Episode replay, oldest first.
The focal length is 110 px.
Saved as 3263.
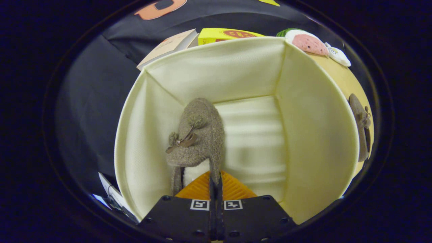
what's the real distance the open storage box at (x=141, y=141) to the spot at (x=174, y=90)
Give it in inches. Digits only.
4.1

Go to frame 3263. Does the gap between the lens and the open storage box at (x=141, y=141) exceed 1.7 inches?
yes

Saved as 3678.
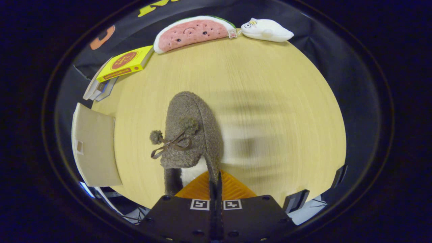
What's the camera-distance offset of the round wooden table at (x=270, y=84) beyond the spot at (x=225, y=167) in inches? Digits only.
1.6

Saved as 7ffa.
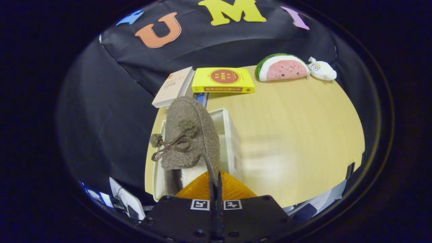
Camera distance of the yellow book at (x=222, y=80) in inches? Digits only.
17.0

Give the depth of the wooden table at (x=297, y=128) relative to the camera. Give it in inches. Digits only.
12.2

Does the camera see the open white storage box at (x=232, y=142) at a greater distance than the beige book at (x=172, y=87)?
no

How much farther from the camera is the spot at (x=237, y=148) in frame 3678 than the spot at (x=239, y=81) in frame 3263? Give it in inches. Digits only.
1.1

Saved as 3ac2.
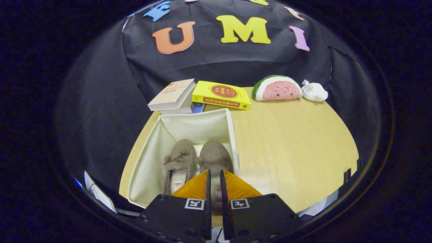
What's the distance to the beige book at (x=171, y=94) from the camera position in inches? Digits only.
18.0

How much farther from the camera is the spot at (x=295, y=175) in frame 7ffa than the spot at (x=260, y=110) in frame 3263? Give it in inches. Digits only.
1.5

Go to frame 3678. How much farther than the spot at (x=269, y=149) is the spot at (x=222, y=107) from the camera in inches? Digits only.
1.2

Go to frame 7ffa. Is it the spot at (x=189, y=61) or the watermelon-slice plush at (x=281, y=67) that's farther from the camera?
spot at (x=189, y=61)

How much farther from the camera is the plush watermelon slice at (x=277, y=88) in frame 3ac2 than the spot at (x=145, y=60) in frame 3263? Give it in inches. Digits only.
8.8

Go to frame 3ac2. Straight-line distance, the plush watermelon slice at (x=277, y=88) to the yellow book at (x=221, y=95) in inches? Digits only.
11.2

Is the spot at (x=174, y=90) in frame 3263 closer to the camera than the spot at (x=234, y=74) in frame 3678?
yes

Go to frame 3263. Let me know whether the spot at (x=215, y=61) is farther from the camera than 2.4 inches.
yes

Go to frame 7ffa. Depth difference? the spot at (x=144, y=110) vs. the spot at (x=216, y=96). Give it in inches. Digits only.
12.1

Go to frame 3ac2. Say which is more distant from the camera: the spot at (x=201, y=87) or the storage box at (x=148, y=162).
spot at (x=201, y=87)

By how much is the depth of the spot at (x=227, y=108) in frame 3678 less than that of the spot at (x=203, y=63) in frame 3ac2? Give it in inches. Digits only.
17.4

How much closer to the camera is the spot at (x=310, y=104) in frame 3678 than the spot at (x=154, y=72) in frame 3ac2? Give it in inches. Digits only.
18.2

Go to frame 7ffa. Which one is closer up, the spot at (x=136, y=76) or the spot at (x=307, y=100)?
spot at (x=307, y=100)

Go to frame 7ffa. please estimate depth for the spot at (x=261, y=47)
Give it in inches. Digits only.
19.4

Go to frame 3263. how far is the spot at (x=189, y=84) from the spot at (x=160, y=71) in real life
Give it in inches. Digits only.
2.1

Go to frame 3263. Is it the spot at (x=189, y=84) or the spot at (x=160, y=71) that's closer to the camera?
spot at (x=160, y=71)

